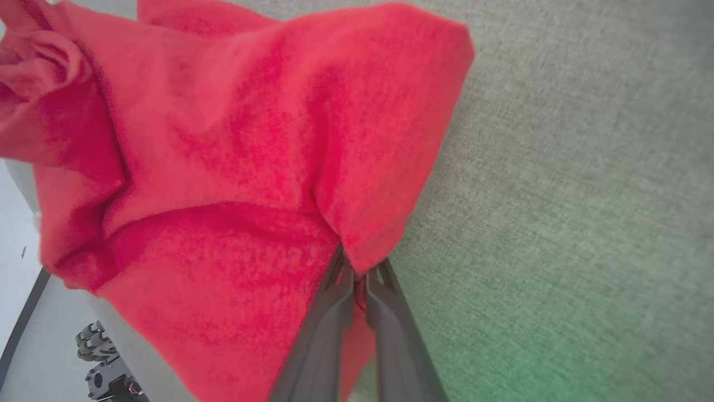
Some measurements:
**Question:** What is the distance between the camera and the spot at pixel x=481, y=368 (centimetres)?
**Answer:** Around 8.7 centimetres.

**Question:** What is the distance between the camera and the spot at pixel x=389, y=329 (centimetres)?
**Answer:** Around 6.4 centimetres.

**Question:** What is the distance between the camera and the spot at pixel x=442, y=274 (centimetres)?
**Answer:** Around 9.4 centimetres.

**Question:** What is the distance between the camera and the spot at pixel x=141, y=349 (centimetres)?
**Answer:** Around 14.8 centimetres.

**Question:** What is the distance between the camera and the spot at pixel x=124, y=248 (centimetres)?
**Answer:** Around 11.5 centimetres.

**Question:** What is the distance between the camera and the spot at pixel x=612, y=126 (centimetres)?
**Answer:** Around 8.4 centimetres.

